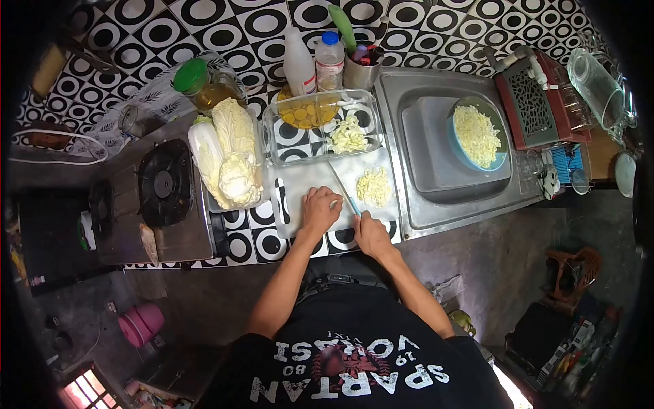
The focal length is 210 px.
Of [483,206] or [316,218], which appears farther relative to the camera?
[483,206]

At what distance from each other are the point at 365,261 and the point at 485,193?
0.506 meters

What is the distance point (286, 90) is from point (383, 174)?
1.188ft

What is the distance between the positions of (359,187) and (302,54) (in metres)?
0.347

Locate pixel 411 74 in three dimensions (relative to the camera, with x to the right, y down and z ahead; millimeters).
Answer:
(261, -407, 525)

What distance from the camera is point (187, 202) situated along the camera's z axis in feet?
1.390

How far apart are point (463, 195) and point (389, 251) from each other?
1.403 ft

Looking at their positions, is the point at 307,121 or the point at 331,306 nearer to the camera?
the point at 331,306

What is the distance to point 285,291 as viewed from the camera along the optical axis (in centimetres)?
36.7

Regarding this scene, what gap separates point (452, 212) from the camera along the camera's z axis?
1.768 ft

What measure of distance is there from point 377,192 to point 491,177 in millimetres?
396

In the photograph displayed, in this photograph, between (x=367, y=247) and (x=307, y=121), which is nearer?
(x=367, y=247)

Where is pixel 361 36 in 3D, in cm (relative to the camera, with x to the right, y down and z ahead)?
(8.1, -40.8, 38.0)

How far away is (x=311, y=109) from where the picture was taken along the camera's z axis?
52.4 cm

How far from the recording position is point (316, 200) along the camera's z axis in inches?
18.69

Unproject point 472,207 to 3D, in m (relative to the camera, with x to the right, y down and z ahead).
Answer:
(0.447, 0.006, 0.538)

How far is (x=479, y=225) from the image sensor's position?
4.408 ft

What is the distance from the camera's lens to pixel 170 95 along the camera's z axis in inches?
16.03

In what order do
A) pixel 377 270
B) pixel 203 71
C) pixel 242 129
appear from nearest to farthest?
pixel 203 71 → pixel 242 129 → pixel 377 270

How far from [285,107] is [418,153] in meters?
0.407

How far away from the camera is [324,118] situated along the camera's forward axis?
528 millimetres

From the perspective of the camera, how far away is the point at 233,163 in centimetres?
37.8

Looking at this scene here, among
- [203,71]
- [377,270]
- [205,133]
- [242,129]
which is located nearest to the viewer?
[203,71]
